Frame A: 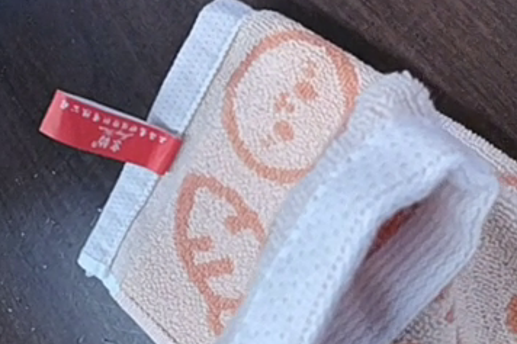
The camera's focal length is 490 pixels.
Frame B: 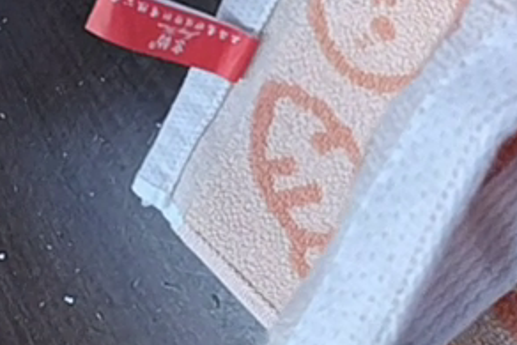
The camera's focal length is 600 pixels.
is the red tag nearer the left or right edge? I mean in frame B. Left.
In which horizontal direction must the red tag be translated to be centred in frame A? Right.
